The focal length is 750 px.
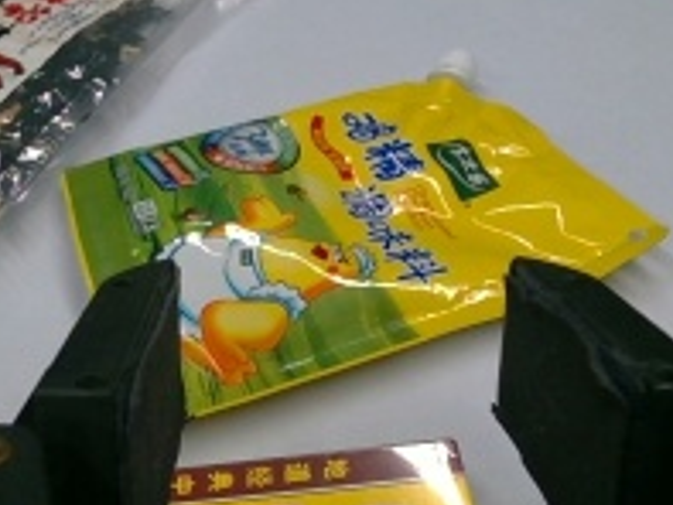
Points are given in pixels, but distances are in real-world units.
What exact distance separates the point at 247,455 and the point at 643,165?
213 millimetres

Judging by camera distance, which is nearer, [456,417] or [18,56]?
[456,417]

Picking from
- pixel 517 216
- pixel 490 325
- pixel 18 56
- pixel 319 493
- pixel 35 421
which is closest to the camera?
pixel 35 421

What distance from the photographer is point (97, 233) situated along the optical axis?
277mm

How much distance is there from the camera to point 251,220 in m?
0.278

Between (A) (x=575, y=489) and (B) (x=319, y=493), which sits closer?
(A) (x=575, y=489)

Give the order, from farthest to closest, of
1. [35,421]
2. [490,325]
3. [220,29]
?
[220,29], [490,325], [35,421]

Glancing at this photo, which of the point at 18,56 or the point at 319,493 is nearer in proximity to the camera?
the point at 319,493

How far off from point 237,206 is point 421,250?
0.071 meters

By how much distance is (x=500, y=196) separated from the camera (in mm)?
304

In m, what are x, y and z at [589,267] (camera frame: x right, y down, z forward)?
(0.090, 0.006, 0.274)

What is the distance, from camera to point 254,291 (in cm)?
25.7

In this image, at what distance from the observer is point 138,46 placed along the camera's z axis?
0.387m

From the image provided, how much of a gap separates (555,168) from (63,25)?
25.7 cm

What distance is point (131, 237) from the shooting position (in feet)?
0.891

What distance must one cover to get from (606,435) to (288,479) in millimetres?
143

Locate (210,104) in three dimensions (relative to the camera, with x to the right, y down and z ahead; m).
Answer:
(-0.063, -0.073, 0.365)

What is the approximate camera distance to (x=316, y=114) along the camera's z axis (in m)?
0.334

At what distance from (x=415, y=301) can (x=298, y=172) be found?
79 mm

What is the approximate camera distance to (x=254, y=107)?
1.187ft

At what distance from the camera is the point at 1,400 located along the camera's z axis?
24.8cm

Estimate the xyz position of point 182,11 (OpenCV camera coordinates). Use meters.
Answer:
(-0.089, -0.138, 0.422)

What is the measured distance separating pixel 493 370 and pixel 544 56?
0.198m
